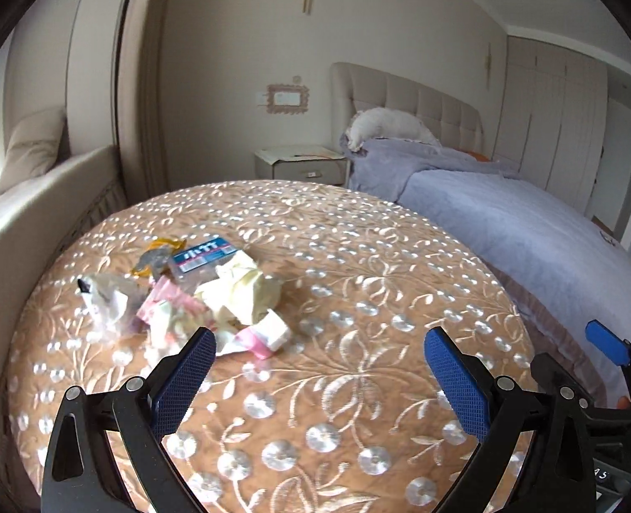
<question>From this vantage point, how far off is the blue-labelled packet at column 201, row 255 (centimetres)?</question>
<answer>~28 centimetres</answer>
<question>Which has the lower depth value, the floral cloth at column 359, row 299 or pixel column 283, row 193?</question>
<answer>the floral cloth at column 359, row 299</answer>
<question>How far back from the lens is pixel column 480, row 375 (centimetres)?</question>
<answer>~7 centimetres</answer>
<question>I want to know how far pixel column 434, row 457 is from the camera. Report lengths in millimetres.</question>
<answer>~135 millimetres</answer>
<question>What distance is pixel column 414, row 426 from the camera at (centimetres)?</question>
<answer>~16 centimetres</answer>
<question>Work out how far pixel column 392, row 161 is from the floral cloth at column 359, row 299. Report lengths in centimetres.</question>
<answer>~108 centimetres</answer>
